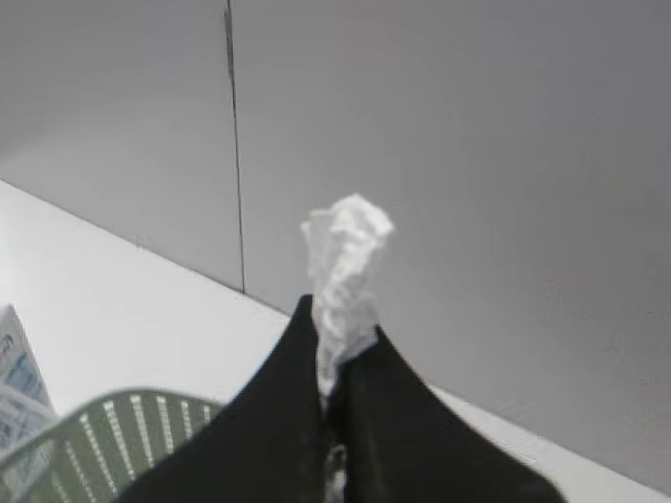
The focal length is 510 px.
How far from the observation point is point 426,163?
291 mm

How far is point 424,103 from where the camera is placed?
0.902 feet

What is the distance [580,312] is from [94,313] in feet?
1.154

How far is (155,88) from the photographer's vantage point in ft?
1.254

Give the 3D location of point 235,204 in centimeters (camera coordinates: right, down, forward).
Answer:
(-7.8, -2.1, 39.4)

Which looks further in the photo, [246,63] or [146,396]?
[246,63]

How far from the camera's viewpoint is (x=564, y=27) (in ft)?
0.742

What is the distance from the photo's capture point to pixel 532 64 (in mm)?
239

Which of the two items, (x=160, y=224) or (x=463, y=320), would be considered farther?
(x=160, y=224)

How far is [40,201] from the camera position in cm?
54.9

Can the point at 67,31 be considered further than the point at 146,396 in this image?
Yes

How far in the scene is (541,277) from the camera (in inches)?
11.23

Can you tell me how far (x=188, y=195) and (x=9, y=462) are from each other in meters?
0.243

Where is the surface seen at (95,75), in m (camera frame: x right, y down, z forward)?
(-0.192, -0.124, 0.411)

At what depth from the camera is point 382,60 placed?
0.278m

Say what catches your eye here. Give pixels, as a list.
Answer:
- crumpled white waste paper wad [345, 262]

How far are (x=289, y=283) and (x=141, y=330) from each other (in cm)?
12.0

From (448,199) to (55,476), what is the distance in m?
0.237
